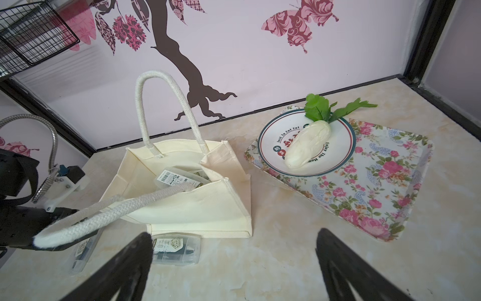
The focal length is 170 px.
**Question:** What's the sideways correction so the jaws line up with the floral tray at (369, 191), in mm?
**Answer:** Right 231 millimetres.

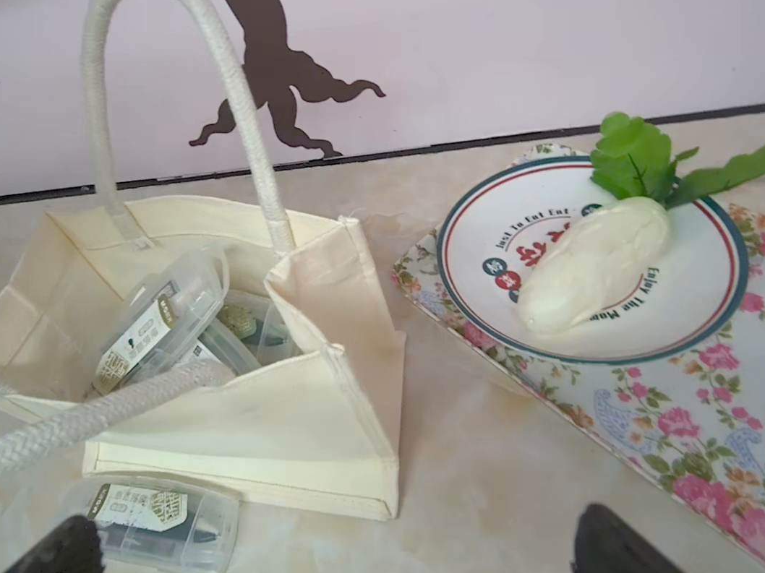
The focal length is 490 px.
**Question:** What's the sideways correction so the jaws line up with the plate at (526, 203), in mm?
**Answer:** Right 159 millimetres.

